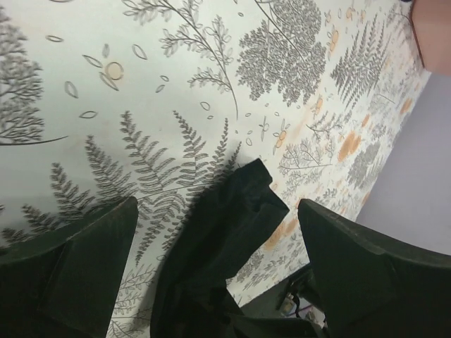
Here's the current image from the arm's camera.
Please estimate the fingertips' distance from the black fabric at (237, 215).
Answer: approx. 61 millimetres
